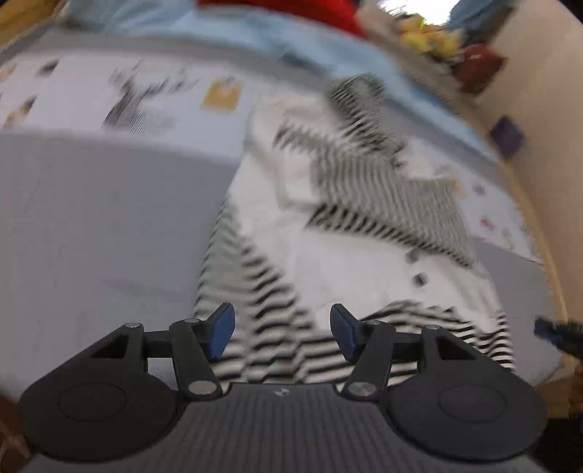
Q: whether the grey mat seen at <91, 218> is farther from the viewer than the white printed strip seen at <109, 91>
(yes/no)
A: no
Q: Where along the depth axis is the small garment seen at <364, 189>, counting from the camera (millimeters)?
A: ~392 millimeters
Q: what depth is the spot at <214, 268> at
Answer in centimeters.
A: ~26.8 centimeters
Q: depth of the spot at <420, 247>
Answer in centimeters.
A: ~39.7 centimeters
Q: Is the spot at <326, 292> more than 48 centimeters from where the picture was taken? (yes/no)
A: no
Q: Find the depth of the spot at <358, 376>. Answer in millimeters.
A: ~65 millimeters
